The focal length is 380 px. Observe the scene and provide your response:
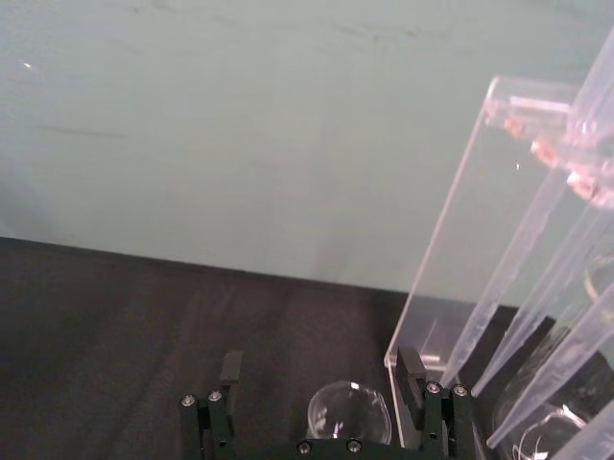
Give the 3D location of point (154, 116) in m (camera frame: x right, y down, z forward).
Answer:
(-0.210, -0.160, 0.525)

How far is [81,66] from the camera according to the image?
0.488m

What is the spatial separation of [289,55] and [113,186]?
351mm

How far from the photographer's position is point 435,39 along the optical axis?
437 mm

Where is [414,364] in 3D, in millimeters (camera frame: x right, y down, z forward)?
(43, 52, 147)

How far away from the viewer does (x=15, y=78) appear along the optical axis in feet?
1.651

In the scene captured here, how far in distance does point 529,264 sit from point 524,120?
602mm

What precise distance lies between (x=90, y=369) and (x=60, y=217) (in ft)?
1.709

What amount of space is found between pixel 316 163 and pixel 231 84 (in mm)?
157

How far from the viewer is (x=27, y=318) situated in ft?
0.823

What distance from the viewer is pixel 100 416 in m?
0.207

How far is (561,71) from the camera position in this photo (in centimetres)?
44.9

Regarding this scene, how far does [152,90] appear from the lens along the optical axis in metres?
0.502

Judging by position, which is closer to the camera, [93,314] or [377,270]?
[93,314]

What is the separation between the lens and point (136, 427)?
20.5 centimetres

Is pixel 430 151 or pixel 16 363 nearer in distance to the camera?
pixel 16 363

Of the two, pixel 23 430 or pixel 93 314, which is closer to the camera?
pixel 23 430

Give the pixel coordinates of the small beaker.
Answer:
[350,413]
